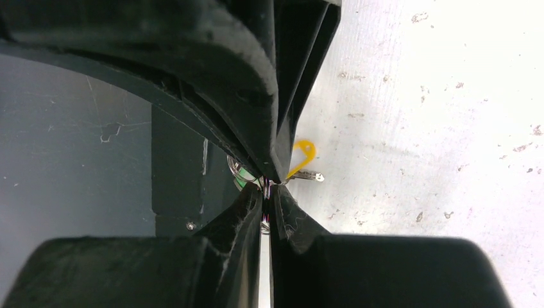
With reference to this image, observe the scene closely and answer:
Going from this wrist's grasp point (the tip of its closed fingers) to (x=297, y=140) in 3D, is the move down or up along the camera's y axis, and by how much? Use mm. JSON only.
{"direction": "up", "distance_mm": 31}

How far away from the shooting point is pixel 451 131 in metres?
0.232

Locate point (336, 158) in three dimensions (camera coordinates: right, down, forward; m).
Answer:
(0.064, 0.004, 0.267)

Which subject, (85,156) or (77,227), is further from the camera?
(77,227)

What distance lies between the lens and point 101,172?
358 millimetres

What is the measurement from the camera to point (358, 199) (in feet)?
0.893

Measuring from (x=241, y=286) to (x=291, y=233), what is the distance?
19mm

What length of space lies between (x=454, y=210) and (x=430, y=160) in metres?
0.052

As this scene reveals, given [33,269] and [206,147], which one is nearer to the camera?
[33,269]

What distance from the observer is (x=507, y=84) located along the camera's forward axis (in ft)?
0.698

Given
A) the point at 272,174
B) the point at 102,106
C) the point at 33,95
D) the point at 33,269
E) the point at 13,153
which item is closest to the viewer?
the point at 33,269

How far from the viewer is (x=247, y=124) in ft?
0.255

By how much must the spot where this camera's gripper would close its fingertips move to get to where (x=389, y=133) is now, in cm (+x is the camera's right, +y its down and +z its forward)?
(10.9, -3.6, 9.8)

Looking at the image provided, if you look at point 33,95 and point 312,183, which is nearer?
point 312,183

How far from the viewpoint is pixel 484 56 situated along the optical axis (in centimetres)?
21.2

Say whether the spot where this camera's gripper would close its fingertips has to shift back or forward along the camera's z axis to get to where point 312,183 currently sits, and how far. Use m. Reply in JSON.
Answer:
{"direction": "forward", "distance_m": 0.132}

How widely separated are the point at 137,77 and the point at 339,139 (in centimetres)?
22.0

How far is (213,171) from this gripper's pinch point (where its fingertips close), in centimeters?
17.1

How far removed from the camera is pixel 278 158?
10.7 centimetres

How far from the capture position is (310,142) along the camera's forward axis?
26.9cm

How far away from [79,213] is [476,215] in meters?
0.479

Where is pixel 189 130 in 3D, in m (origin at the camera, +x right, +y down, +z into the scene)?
(-0.087, -0.025, 0.303)

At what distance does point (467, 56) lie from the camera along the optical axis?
21.5cm

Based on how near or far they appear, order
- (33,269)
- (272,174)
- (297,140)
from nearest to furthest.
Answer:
1. (33,269)
2. (272,174)
3. (297,140)

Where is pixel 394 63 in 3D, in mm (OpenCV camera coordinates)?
(103, -75, 230)

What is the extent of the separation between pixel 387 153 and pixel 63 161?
0.404 meters

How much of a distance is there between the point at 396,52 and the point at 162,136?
0.250 meters
